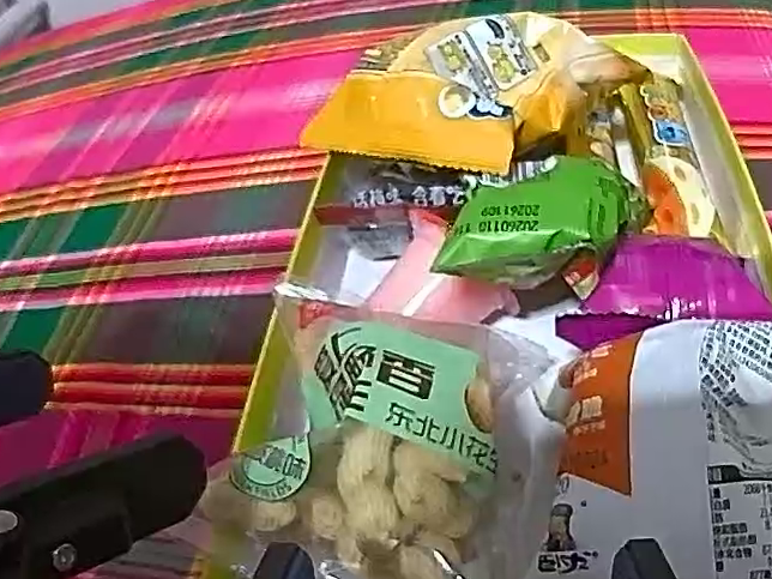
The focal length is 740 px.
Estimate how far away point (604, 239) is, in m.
0.20
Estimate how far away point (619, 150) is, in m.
0.27
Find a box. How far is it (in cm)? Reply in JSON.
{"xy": [325, 263], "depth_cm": 26.2}
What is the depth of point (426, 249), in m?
0.23
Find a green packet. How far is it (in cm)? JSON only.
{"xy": [511, 236], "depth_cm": 19.4}
